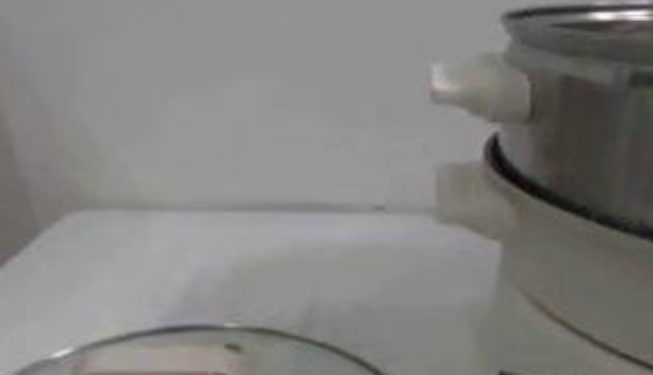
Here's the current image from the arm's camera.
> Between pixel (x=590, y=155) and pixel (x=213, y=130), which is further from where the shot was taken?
pixel (x=213, y=130)
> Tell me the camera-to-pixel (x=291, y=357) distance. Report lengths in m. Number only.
0.436
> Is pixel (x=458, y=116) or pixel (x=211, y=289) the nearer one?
pixel (x=211, y=289)
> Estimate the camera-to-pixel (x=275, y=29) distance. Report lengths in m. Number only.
0.661
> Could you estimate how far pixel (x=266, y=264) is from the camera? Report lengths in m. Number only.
0.589
